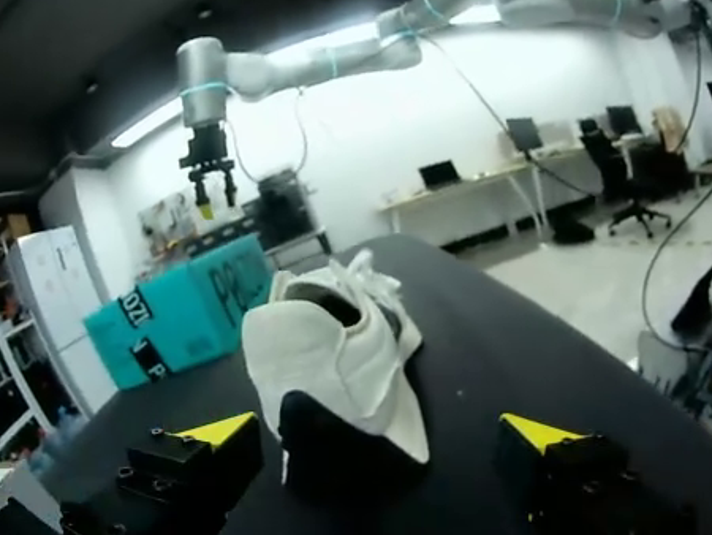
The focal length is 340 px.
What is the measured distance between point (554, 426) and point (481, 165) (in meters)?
3.42

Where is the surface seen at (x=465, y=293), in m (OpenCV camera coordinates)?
(0.134, 0.031, 0.392)

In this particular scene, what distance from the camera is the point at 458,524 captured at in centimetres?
11.9

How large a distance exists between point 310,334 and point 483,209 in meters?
3.57

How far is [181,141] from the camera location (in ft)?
10.22

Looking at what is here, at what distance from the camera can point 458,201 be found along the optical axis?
334.9cm

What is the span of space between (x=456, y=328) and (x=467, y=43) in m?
3.79

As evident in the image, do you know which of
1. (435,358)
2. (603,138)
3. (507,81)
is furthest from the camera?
(507,81)

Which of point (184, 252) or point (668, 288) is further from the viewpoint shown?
point (184, 252)

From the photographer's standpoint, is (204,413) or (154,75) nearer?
(204,413)

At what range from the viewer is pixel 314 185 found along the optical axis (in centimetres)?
316.9

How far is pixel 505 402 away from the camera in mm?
191

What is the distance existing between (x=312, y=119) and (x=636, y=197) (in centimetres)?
313.3

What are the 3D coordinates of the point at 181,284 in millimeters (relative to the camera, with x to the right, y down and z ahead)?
(-266, 21, 458)

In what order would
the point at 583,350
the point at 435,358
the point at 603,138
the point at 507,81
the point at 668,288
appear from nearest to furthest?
1. the point at 583,350
2. the point at 435,358
3. the point at 668,288
4. the point at 603,138
5. the point at 507,81

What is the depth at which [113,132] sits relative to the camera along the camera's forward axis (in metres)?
2.58

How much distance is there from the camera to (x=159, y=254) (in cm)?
326.5

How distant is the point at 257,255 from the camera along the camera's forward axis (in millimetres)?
787

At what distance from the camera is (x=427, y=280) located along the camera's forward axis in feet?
1.61

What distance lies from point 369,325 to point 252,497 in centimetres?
14.5

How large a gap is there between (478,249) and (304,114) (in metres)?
2.23

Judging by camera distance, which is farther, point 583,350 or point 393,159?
point 393,159

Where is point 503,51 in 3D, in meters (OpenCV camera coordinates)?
(1.589, -2.478, 2.920)
